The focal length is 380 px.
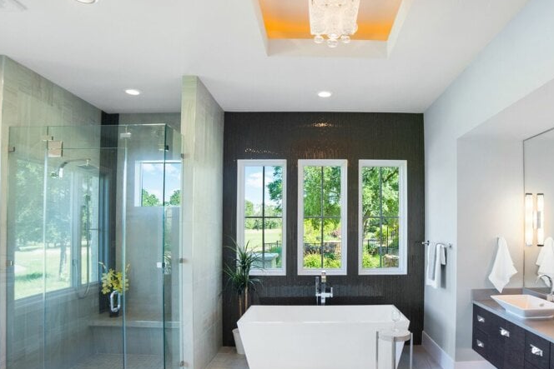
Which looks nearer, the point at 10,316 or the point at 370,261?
the point at 10,316

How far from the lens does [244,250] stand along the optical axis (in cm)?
452

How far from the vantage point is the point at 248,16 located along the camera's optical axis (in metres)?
2.66

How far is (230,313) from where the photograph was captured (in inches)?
175

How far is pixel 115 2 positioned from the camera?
102 inches

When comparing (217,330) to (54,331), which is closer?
(54,331)

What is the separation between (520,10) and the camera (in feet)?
7.66

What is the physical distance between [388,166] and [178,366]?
3106mm

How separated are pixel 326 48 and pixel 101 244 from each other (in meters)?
2.46

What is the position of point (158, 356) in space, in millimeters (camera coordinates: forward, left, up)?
(3174, 971, -1449)

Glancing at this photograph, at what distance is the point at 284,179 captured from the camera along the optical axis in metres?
4.58

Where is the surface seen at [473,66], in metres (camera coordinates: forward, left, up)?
(3.06, -1.63, 0.97)

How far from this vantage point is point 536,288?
10.1 feet

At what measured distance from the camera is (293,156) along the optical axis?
4571mm

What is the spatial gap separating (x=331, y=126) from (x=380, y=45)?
4.97 feet

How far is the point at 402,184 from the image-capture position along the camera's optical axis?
4.43 m

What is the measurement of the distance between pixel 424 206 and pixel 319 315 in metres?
1.77

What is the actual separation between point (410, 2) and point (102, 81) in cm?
288

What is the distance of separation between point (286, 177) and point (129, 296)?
7.04 feet

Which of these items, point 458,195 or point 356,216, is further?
point 356,216

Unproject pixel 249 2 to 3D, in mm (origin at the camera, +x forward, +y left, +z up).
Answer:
(2522, 143, 1108)
